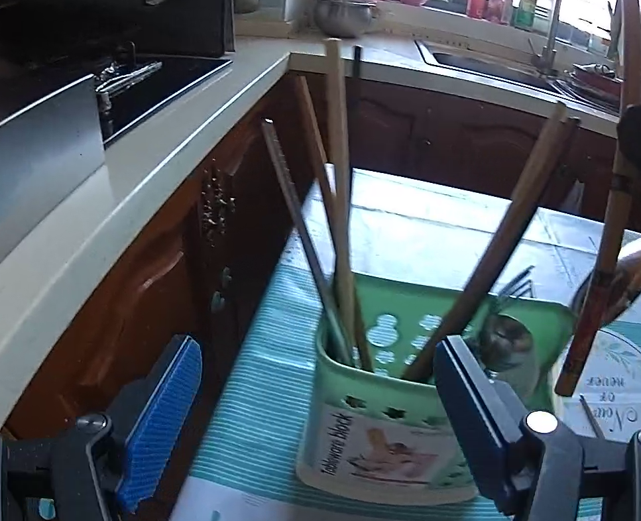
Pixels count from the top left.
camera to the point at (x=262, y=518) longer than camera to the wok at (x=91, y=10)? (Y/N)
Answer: N
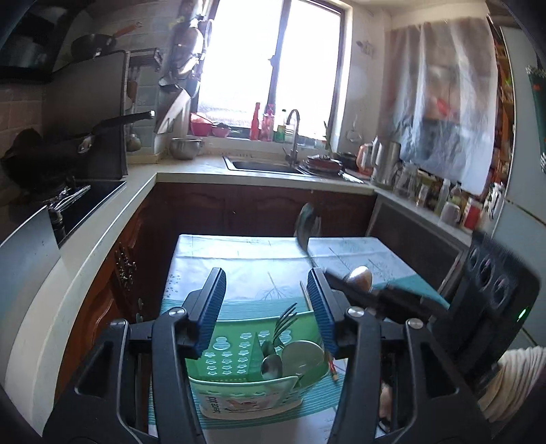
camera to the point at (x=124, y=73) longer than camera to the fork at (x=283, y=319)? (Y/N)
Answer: Y
